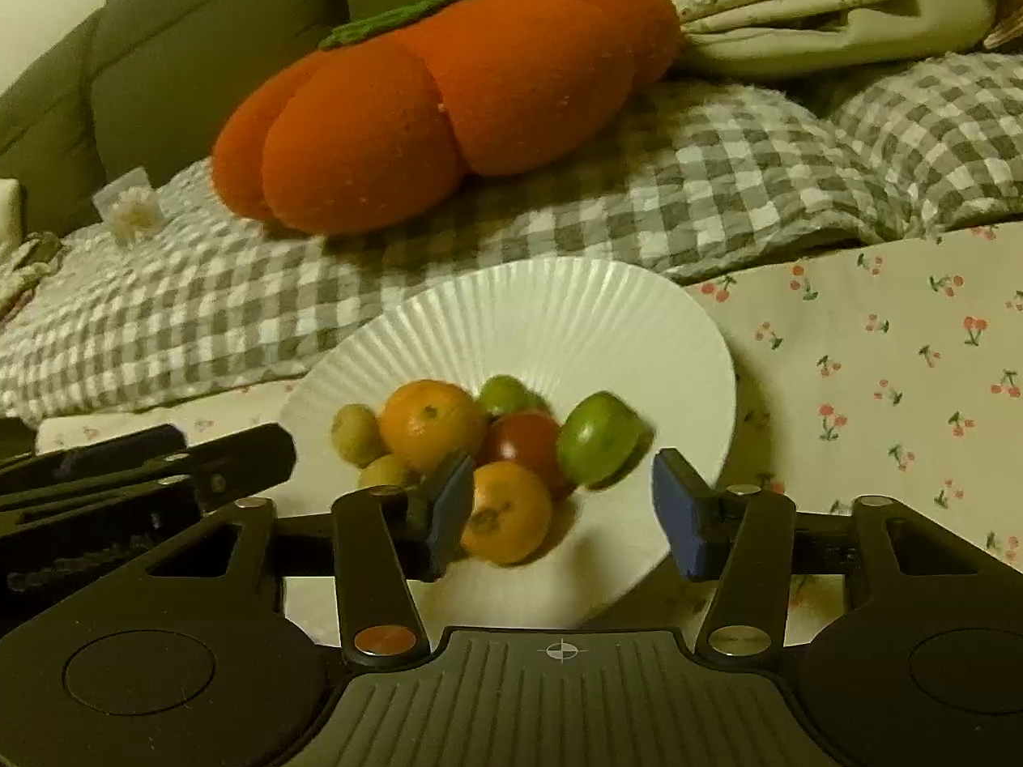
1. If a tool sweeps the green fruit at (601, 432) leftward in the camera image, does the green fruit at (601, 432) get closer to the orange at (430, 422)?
yes
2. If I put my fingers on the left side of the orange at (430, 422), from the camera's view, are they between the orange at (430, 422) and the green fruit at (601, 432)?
no
